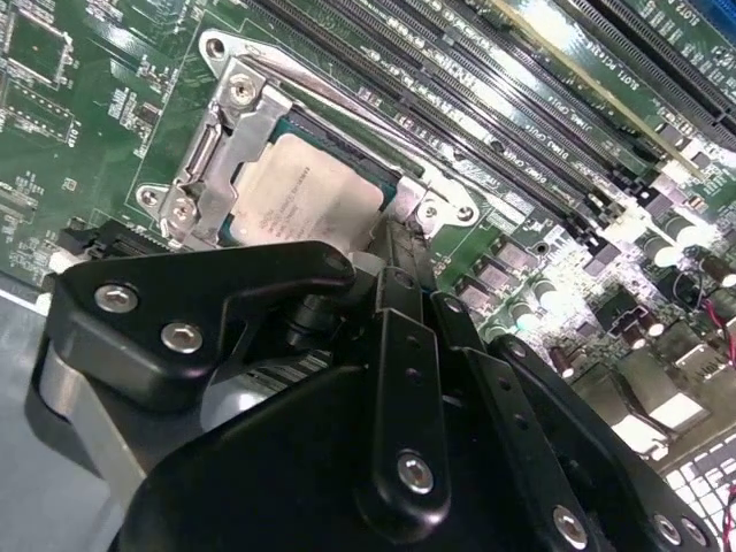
Query: How far are the socket at pixel (x=224, y=139) and the cpu at pixel (x=306, y=200) from each other?
Result: 3 centimetres
Query: Which has the larger depth value, the cpu at pixel (x=306, y=200) or the spot at pixel (x=74, y=389)?
Result: the cpu at pixel (x=306, y=200)
Query: Range to the socket at pixel (x=224, y=139)?
Result: 14 centimetres
Query: How far off is the spot at pixel (x=725, y=209) from whoever took this picture?
Result: 16 centimetres
Query: Nearer to camera: the spot at pixel (x=399, y=152), or the spot at pixel (x=476, y=450)?
Result: the spot at pixel (x=476, y=450)
